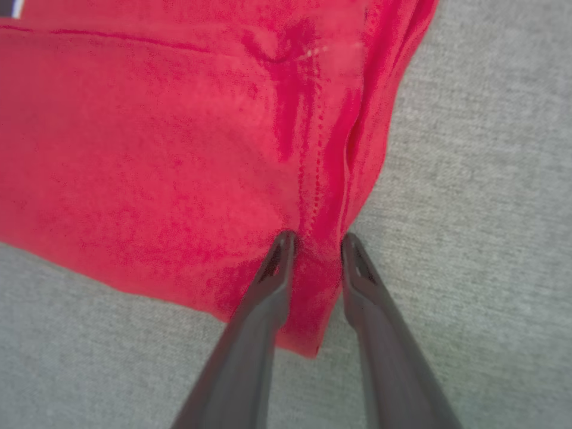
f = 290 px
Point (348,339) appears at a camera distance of 9.8 cm.
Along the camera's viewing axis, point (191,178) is 10.2 cm out.
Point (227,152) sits 9.8 cm from the camera.
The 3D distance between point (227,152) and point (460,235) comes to 7.9 cm.
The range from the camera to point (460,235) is 8.9 cm.
